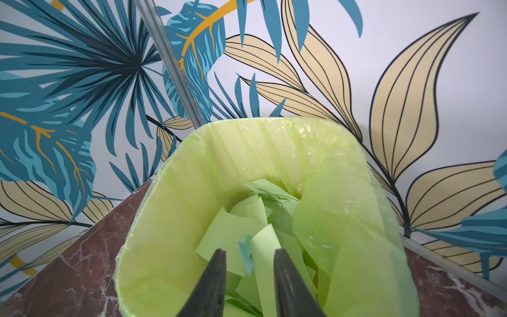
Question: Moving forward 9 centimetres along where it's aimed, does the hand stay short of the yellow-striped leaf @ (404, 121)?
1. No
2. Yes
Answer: 2.

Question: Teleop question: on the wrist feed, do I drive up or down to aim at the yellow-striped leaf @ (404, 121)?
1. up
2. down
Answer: 1.

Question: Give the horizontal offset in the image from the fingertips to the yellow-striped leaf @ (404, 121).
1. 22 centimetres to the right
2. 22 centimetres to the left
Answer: 1.

